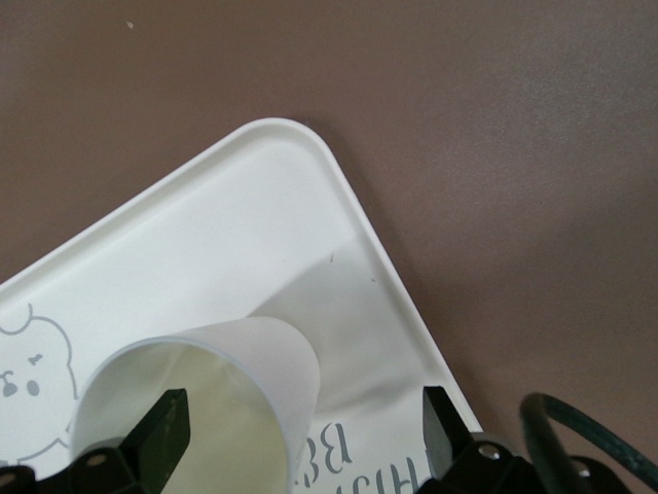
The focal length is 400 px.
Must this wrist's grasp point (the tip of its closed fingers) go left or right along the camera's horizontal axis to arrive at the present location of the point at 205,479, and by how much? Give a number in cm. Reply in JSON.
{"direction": "left", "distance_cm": 4.0}

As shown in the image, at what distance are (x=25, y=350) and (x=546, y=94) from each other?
311 mm

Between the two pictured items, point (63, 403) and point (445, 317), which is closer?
point (445, 317)

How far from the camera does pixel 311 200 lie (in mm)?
196

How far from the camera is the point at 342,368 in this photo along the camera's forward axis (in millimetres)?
196

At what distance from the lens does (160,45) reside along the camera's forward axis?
0.210 metres

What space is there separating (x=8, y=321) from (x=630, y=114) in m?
0.342

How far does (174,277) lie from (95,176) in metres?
0.074

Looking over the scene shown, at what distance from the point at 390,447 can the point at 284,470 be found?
0.055 metres

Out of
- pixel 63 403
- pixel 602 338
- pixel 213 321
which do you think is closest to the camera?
pixel 602 338

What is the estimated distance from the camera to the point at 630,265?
6.82 inches

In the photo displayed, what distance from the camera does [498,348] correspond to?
185mm

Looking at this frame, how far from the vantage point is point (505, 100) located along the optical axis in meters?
0.181

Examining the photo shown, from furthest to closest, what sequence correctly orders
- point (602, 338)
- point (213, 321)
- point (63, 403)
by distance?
1. point (63, 403)
2. point (213, 321)
3. point (602, 338)

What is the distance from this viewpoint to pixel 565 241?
0.584 ft

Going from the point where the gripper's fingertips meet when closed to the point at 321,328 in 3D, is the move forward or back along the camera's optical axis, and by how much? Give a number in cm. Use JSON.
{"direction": "forward", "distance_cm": 3.4}

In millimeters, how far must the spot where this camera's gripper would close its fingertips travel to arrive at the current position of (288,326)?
41

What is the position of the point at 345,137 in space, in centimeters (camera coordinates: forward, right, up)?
(19.5, 0.7, 5.4)

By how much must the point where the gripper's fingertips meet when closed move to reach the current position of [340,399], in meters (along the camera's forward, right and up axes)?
(0.033, 0.016, -0.015)

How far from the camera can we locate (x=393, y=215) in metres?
0.192

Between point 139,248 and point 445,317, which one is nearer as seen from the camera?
point 445,317

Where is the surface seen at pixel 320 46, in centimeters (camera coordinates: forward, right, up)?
(19.5, -0.5, 10.0)

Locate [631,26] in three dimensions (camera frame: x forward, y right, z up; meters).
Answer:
(0.170, 0.129, 0.096)

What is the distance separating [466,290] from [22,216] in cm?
25.1

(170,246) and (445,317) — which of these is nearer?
(445,317)

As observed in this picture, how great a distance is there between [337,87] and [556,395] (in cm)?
17.8

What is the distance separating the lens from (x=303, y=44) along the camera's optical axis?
197mm
